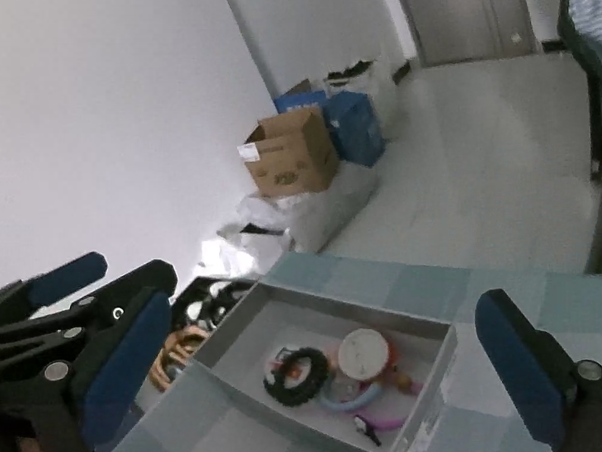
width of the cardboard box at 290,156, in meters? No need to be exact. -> ~0.29 m
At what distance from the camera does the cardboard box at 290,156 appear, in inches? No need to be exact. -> ~45 in
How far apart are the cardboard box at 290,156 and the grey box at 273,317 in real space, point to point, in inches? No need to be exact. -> ~33 in
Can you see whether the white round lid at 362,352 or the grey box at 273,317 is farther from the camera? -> the grey box
